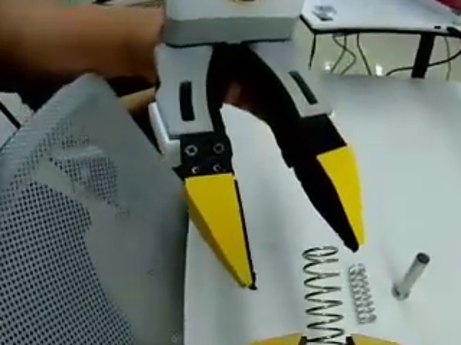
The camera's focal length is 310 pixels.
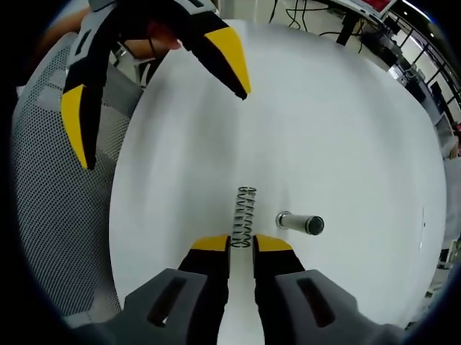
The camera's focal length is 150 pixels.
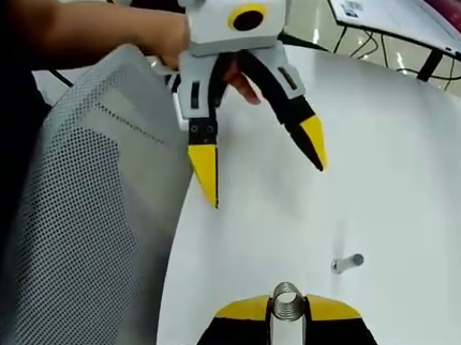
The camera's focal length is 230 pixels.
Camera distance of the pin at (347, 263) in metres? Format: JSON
{"value_m": 0.169}
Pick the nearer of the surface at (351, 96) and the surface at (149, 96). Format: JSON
{"value": "surface at (149, 96)"}
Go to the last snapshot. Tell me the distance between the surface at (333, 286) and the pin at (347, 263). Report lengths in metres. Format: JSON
{"value_m": 0.050}
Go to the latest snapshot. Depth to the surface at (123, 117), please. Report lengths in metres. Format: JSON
{"value_m": 0.227}
